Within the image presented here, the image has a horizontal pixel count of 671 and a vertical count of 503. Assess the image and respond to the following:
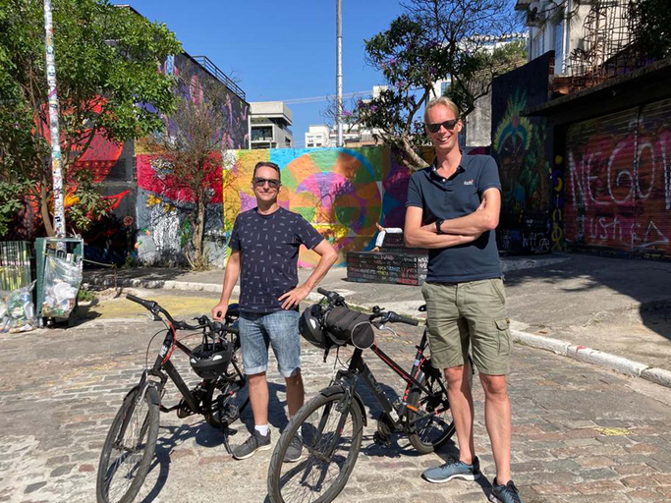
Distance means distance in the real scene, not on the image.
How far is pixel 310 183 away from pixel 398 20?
18.0 ft

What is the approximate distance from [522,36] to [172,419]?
14.2 metres

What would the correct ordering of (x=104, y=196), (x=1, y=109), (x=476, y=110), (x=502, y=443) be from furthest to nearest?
1. (x=476, y=110)
2. (x=104, y=196)
3. (x=1, y=109)
4. (x=502, y=443)

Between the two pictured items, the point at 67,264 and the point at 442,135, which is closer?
the point at 442,135

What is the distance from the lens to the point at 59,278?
26.1 feet

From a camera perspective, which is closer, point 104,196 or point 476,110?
point 104,196

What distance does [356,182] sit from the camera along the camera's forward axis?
16.2 meters

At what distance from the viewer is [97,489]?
2742mm

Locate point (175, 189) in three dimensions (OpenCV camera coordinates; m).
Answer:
(-5.15, -2.01, 16.20)

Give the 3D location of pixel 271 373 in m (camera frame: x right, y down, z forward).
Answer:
(-0.67, 1.29, 5.32)

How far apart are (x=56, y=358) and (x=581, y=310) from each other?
7.19m

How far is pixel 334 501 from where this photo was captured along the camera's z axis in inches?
115

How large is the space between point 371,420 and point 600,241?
983cm

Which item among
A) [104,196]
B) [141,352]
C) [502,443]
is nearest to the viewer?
[502,443]

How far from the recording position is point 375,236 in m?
16.1

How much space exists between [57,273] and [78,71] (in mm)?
4301

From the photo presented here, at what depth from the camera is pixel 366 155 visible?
16170 mm

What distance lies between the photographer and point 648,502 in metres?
2.89

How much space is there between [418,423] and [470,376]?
56 cm

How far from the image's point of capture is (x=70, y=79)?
33.2 feet

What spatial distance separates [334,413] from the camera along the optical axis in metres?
2.83

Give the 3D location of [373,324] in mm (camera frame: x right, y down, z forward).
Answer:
(231, 442, 3058)

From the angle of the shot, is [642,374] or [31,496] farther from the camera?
[642,374]
